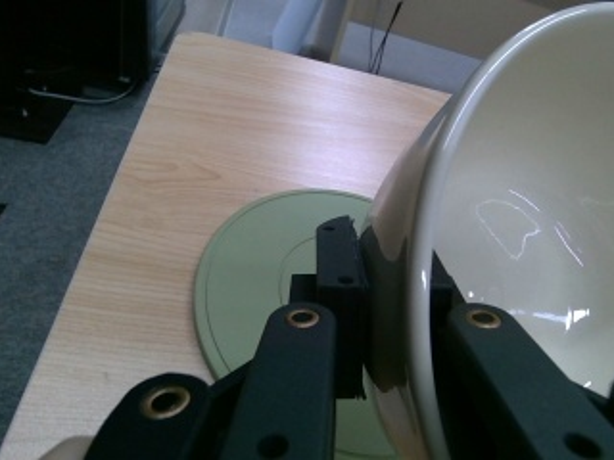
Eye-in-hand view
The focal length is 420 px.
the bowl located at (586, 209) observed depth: 14.2 cm.
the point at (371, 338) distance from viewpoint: 8.4 cm.
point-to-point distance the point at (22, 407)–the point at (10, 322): 79.2 cm.
